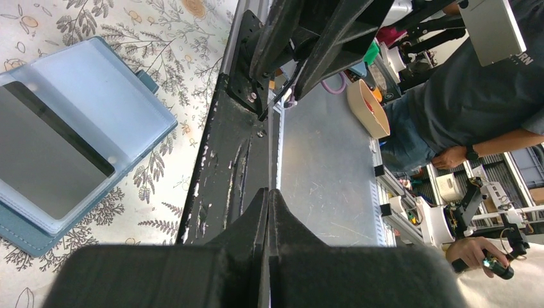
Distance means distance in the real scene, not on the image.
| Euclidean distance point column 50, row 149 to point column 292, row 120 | 34.3 cm. |
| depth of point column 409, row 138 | 130.9 cm. |
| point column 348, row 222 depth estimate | 51.6 cm. |
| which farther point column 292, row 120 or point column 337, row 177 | Point column 337, row 177. |
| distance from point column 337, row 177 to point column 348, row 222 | 8.9 cm. |
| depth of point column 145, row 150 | 23.9 cm. |
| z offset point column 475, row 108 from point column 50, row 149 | 91.3 cm. |
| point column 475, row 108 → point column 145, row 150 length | 127.5 cm. |
